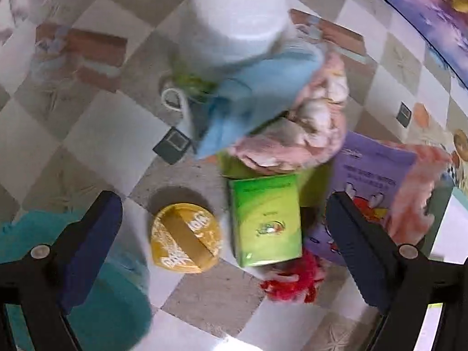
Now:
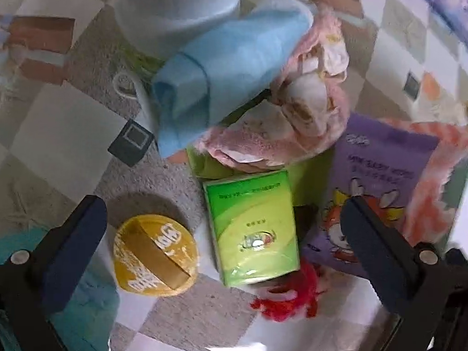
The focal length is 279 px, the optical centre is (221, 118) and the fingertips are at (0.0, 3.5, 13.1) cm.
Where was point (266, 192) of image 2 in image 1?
[280, 189]
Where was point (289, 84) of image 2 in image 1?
[302, 107]
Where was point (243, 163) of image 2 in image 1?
[262, 166]
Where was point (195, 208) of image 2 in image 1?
[221, 201]
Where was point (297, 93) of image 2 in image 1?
[308, 114]
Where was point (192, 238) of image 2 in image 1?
[218, 224]
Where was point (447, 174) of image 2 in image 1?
[429, 187]
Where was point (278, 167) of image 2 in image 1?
[289, 171]
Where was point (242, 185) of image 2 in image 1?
[262, 182]
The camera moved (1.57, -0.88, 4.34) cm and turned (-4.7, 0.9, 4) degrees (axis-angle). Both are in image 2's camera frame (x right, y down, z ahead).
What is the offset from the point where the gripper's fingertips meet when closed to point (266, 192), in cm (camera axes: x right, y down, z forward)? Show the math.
In image 1: (280, 189)
Lens distortion: small
Corrected for the turn = (280, 189) rotated by (4.7, -0.9, -4) degrees = (278, 161)
Parallax in y = 161 − 192 = -31 px
Pixels from centre = 161 − 118 = 43 px
Depth = (focal length × move down − pixels from centre × move ahead) / parallax = (279 × (-0.88) − 43 × 4.34) / (-31) = (-245.52 − 186.62) / (-31) = -432.14 / (-31) = 13.9 cm
Right of the camera = (x − centre x) × depth / focal length = (266 − 221) × 13.9 / 279 = 2.2 cm
Down from the camera = (y − centre y) × depth / focal length = (192 − 118) × 13.9 / 279 = 3.7 cm
Offset = (right, down, depth) − fingertips = (2.2, 3.7, 13.9) − (0.0, 3.5, 13.1) = (2.2, 0.2, 0.8) cm
Between the fingers? maybe
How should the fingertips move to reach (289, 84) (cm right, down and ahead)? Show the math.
In image 1: (302, 107)
Lens distortion: small
Corrected for the turn = (302, 107) rotated by (4.7, -0.9, -4) degrees = (296, 79)
Parallax in x = 296 − 289 = 7 px, too small to triangulate
Depth by eye ≈ 12.2 cm
Right of the camera = (x − centre x) × depth / focal length = (289 − 221) × 12.2 / 279 = 3.0 cm
Down from the camera = (y − centre y) × depth / focal length = (84 − 118) × 12.2 / 279 = -1.5 cm
Offset = (right, down, depth) − fingertips = (3.0, -1.5, 12.2) − (0.0, 3.5, 13.1) = (3.0, -5.0, -0.9) cm
Between the fingers? no
